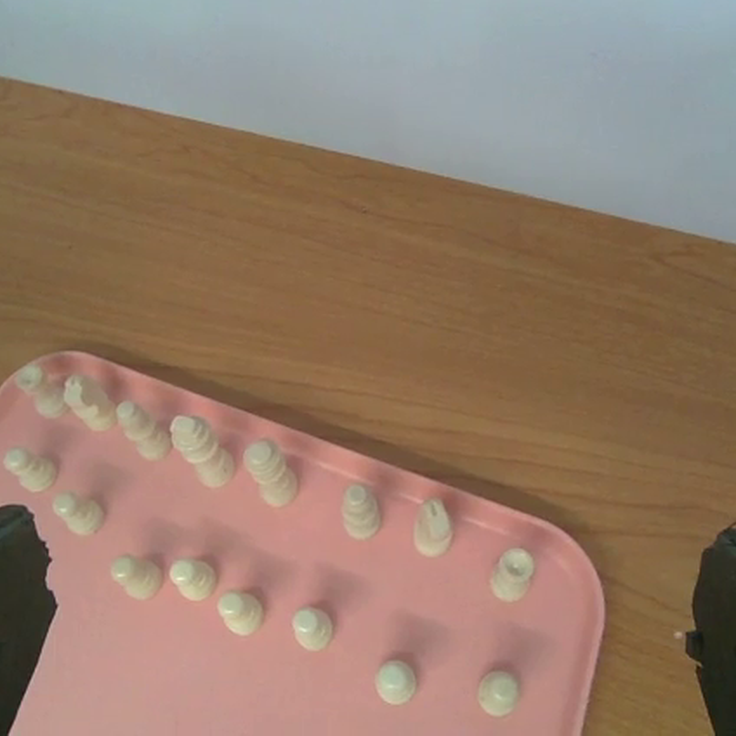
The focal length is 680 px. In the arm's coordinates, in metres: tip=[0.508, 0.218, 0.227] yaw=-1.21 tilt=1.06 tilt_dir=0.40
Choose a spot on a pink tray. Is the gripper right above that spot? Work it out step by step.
Pink tray: pixel (153, 667)
Spot straight below the gripper: (412, 707)
Offset right in the picture ≈ -0.107 m
Offset up in the picture ≈ 0.014 m
Picture right, in the arm's axes = (cos(yaw), sin(yaw)) = (cos(-1.21), sin(-1.21)) = (0.353, -0.936)
Picture up, in the arm's axes = (-sin(yaw), cos(yaw)) = (0.936, 0.353)
Move = offset right · picture right + offset up · picture up = -0.107 · (0.353, -0.936) + 0.014 · (0.936, 0.353) = (-0.025, 0.105) m
Target = tip + move = (0.508, 0.218) + (-0.025, 0.105) = (0.483, 0.323) m
Distance to move = √((-0.025)² + 0.105²) = 0.108 m
Lined up (within 0.02 m)? 0.108 ≥ 0.02, so no
